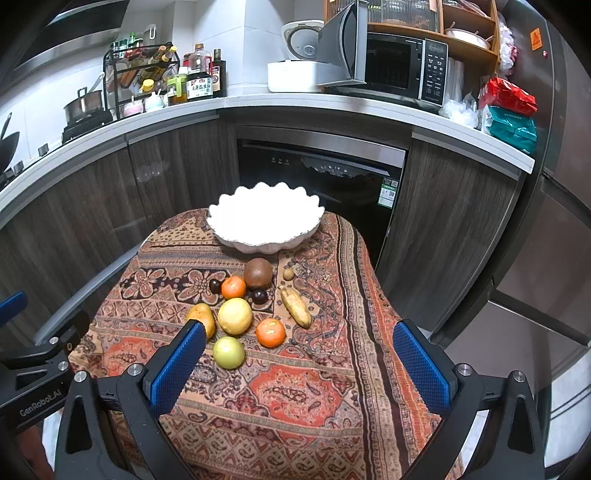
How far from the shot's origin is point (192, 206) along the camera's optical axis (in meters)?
0.760

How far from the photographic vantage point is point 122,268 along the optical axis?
0.569 metres

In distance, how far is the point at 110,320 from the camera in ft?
1.100

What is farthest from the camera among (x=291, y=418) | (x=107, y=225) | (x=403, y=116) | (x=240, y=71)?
(x=240, y=71)

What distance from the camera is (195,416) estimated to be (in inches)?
9.38

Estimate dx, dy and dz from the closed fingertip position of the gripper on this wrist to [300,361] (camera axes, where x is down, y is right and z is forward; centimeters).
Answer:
(12.4, 0.2, 18.4)

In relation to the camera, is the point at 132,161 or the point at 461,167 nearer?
the point at 461,167

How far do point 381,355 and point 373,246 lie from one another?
0.469m

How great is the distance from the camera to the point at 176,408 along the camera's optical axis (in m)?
0.239

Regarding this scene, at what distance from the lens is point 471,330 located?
0.519 meters

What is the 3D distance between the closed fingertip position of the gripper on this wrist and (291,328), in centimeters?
25.7

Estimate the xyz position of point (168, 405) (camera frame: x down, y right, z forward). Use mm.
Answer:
(58, -50, 62)

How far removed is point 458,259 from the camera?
0.568 metres

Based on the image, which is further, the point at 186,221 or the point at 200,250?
the point at 186,221

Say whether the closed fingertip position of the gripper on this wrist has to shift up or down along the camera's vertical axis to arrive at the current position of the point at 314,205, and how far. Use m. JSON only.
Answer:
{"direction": "up", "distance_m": 0.163}

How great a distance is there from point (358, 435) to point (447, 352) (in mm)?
617

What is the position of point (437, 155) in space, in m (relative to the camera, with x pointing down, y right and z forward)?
(-0.248, 0.349, 0.457)

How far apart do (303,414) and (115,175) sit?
70.3cm

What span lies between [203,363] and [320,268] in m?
0.299

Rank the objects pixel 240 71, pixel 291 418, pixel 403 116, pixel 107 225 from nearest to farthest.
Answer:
pixel 291 418
pixel 403 116
pixel 107 225
pixel 240 71

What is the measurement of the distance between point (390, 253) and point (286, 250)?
1.213 feet

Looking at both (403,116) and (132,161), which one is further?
(132,161)

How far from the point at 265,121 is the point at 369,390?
0.767 metres

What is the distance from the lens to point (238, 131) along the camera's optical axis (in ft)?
2.396

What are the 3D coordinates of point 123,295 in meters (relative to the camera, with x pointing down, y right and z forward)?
(0.092, -0.387, 0.388)

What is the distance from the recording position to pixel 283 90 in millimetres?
784

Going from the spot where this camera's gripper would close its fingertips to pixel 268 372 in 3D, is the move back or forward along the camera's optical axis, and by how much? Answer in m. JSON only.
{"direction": "forward", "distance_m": 0.175}
